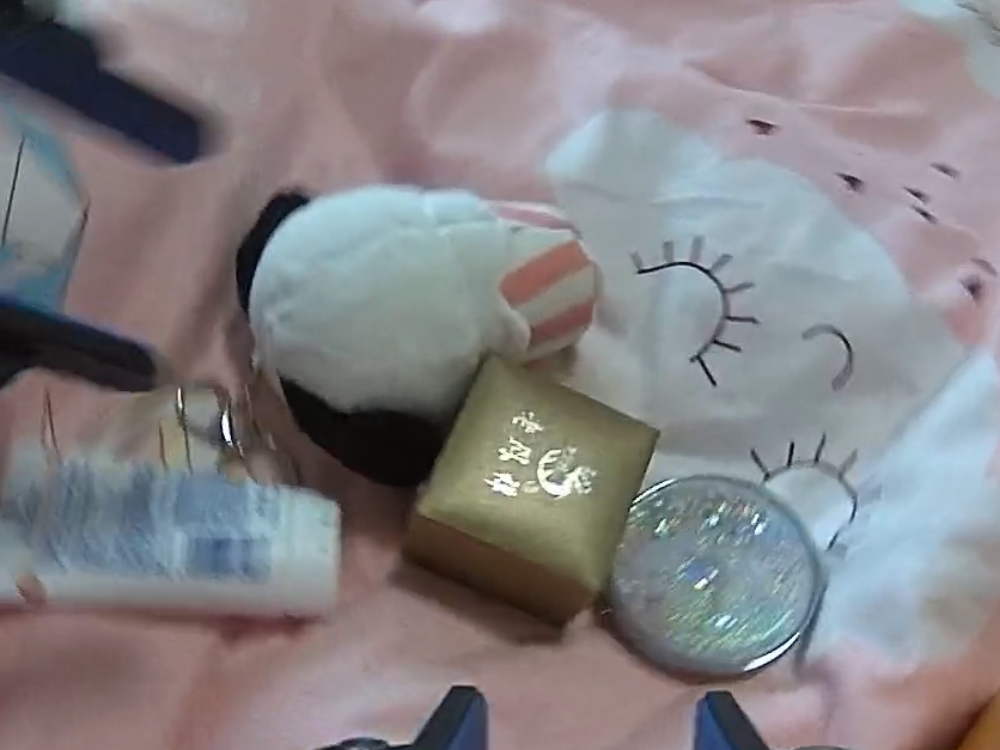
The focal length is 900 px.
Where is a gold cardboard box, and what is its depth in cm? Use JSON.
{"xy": [519, 516], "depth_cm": 25.7}
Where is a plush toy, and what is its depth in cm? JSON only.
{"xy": [379, 294], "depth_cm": 25.5}
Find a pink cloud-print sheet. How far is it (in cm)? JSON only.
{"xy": [884, 62], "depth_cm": 47.7}
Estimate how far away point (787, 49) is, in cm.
46.7
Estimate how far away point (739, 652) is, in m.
0.277
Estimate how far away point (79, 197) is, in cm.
24.9
